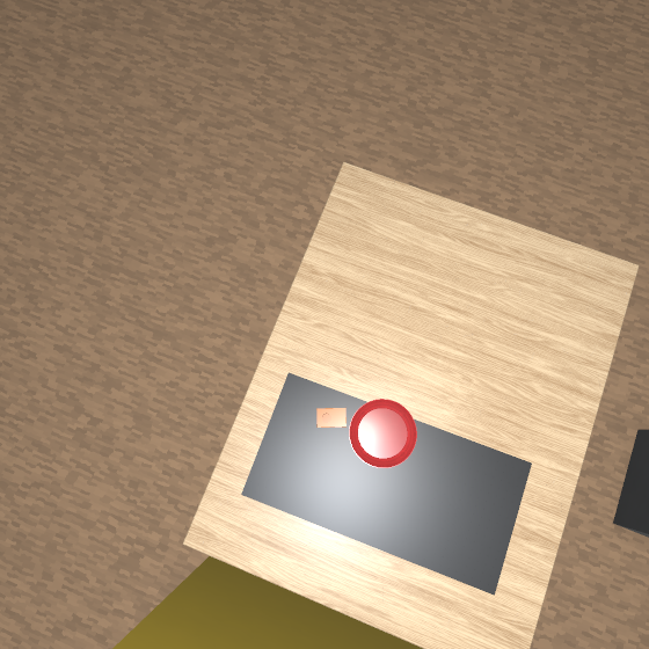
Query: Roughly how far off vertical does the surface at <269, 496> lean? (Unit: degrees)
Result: 90
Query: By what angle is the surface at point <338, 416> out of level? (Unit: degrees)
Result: 0
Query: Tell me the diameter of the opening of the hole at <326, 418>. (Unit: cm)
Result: 2
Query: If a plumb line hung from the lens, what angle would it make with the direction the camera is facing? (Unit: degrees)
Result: 12
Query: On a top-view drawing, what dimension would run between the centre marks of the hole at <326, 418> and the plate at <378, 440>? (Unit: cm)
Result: 12
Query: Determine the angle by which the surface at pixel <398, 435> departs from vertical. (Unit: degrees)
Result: 90
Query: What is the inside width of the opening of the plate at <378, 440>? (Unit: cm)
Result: 14
